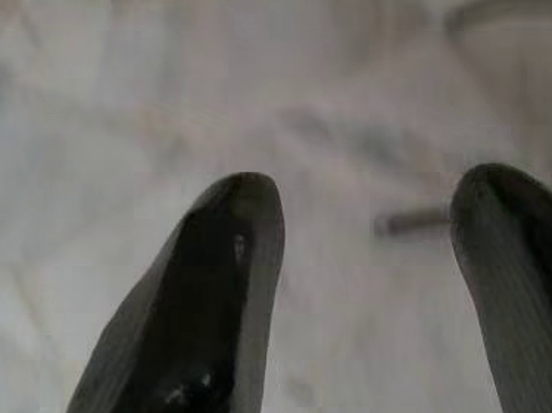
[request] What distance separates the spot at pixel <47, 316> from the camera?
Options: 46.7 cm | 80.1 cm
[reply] 80.1 cm
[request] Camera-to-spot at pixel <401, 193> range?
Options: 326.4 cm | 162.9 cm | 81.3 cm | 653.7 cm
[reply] 81.3 cm
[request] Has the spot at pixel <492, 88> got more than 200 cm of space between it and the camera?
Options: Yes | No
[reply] No
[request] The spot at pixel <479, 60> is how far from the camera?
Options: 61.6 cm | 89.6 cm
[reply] 89.6 cm
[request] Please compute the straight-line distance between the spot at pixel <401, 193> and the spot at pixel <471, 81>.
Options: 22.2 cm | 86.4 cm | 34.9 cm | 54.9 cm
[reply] 22.2 cm
